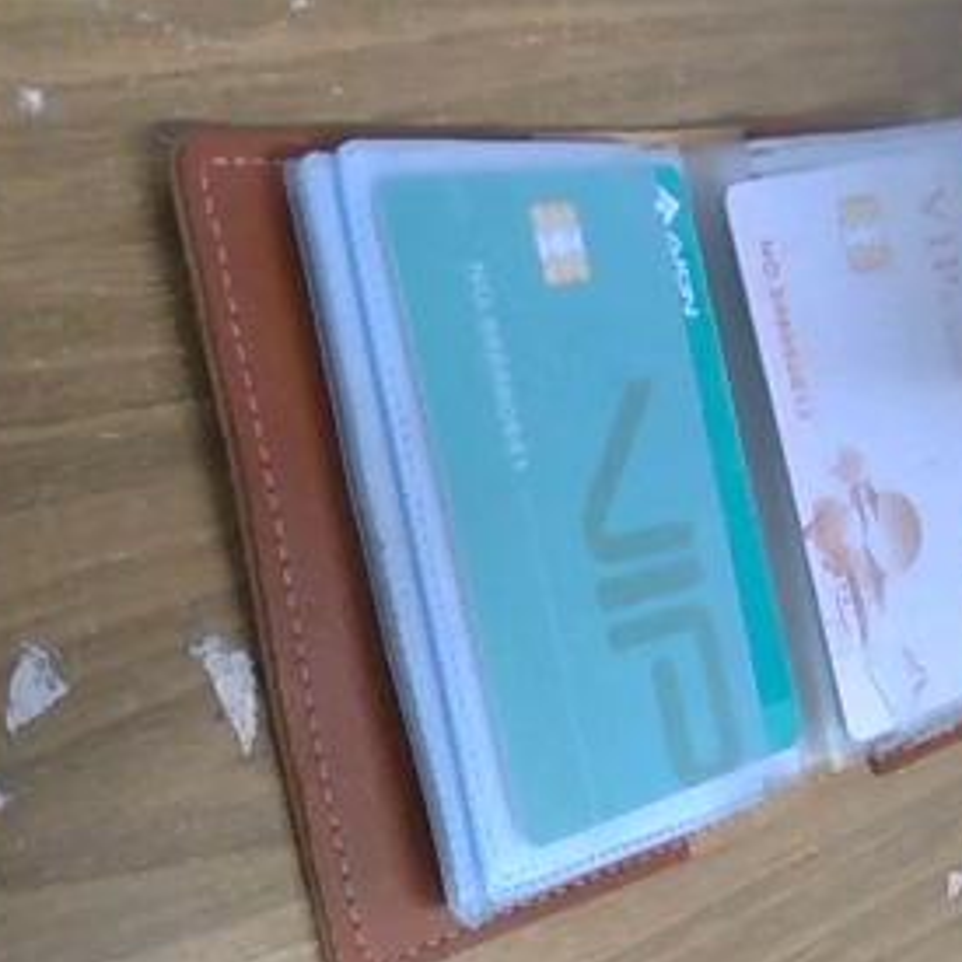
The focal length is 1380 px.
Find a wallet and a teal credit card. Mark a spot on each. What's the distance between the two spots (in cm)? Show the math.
Wallet: pixel (386, 918), depth ≈ 16.8 cm
Teal credit card: pixel (578, 421), depth ≈ 18.1 cm
Gap across the image ≈ 6.8 cm
Depth gap = 18.1 - 16.8 = 1.3 cm
Total distance = sqrt(gap across the image^2 + depth gap^2) = sqrt(6.8^2 + 1.3^2) = 6.9 cm
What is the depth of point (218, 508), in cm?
16.5
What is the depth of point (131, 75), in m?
0.16
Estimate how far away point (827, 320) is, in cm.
20.7
